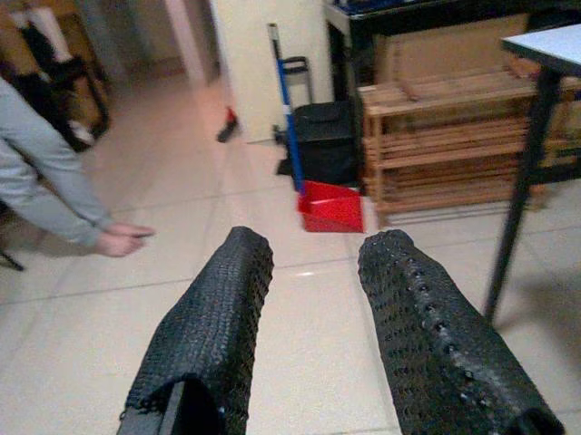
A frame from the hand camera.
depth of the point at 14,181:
1169 millimetres.
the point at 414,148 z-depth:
1185 millimetres.
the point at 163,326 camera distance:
64 millimetres.
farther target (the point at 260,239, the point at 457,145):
The point at 457,145.
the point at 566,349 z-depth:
875 millimetres.
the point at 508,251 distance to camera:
761 millimetres.
